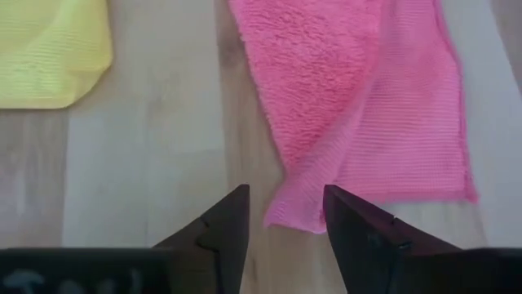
Determine the lateral and vertical displacement of the end effector required to align it with the yellow towel at (55, 32) in the tool frame. [cm]
Answer:
You'd go 12.8cm left and 6.5cm up.
So is the pink towel at (352, 58) left of the fingers, or right of them?
Answer:
Right, I think.
Up or down, and how much, to bring the fingers in line with the pink towel at (352, 58) in the wrist camera picture, in cm?
Answer:
Jog 5.1cm up.
